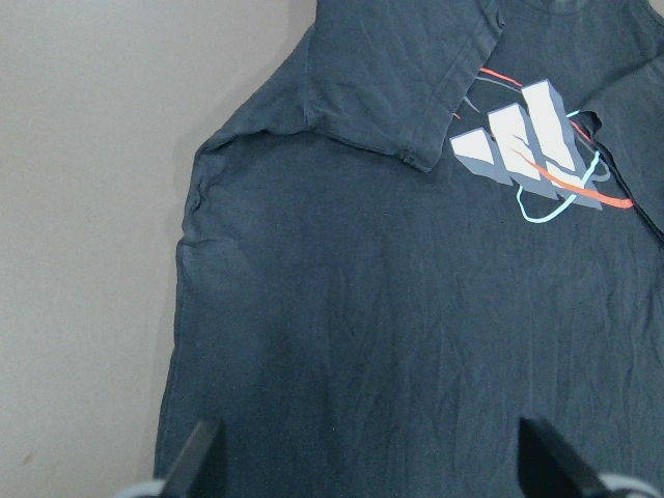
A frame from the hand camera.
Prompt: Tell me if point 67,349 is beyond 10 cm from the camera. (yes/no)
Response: yes

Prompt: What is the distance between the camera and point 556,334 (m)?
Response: 0.385 m

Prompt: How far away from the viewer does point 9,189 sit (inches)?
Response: 11.1 in

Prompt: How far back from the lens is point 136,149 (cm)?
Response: 31.3 cm

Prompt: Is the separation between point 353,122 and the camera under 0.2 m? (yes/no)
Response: no

